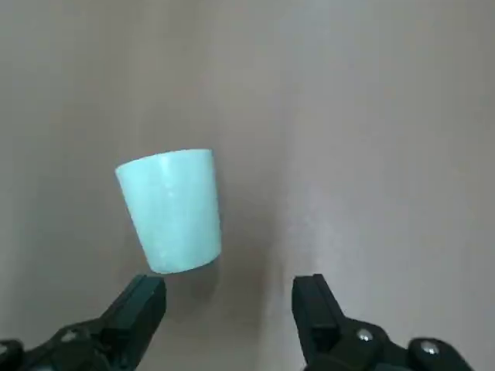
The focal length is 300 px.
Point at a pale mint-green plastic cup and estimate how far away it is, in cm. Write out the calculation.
Position in the image: (168, 188)
Opposite edges: (161, 153), (190, 269)
Apparent size = sqrt((190 - 161)^2 + (269 - 153)^2) = 120 px
Real size ≈ 8.5 cm
Depth = focal length * real size / apparent size = 300 * 8.5 / 120 = 21.2 cm
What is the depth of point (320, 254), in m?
0.259
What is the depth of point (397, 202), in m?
0.262
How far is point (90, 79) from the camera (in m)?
0.300
